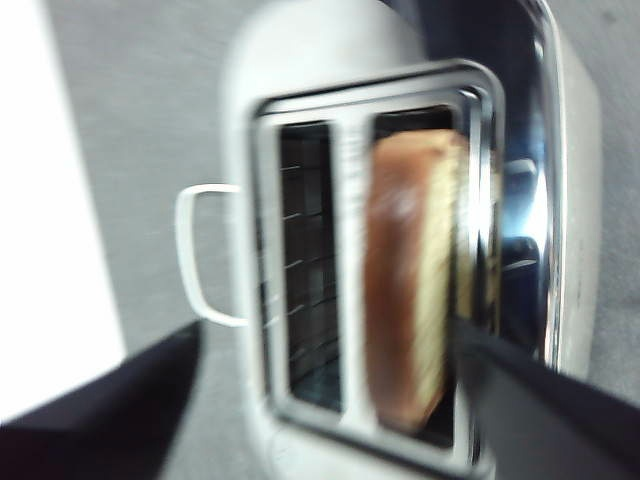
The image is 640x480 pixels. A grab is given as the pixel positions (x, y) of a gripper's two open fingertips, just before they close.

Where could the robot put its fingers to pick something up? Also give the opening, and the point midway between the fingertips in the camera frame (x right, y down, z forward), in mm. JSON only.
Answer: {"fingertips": [[351, 272], [506, 320]], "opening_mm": 62, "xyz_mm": [35, 20, 169]}

